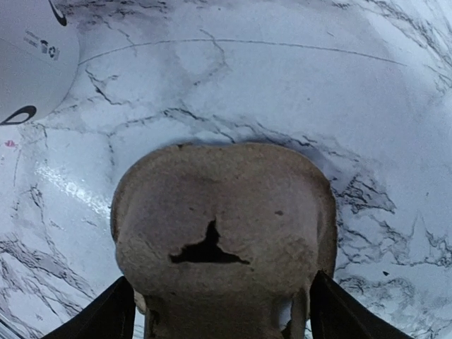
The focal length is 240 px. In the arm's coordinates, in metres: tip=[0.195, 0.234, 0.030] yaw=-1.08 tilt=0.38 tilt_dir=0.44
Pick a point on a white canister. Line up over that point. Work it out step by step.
White canister: pixel (39, 49)
Where the gripper would land: (222, 291)
Offset right in the image: about -0.068 m
Offset up in the image: about 0.098 m
Image right, in the arm's axes = (cos(yaw), sin(yaw)) = (cos(-1.08), sin(-1.08)) = (0.471, -0.882)
Image up, in the arm's axes = (-sin(yaw), cos(yaw)) = (0.882, 0.471)
Move = offset right * image right + offset up * image up = -0.068 * (0.471, -0.882) + 0.098 * (0.882, 0.471) = (0.054, 0.106) m
Target = tip + move = (0.195, 0.234) + (0.054, 0.106) = (0.249, 0.340) m
Distance to move = sqrt(0.054^2 + 0.106^2) = 0.119 m
Lined up before moving (within 0.02 m)? 0.119 >= 0.02, so no
